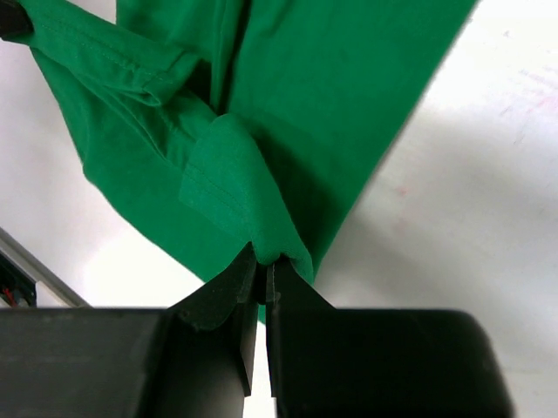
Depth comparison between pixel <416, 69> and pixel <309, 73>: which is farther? pixel <309, 73>
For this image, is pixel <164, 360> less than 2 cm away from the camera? nope
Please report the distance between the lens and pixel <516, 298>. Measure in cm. 17.8 cm
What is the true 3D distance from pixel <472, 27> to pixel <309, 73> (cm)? 8.2 cm
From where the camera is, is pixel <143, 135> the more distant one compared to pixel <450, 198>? yep
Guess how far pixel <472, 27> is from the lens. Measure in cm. 15.4 cm
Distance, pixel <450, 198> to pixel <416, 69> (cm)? 6.8 cm
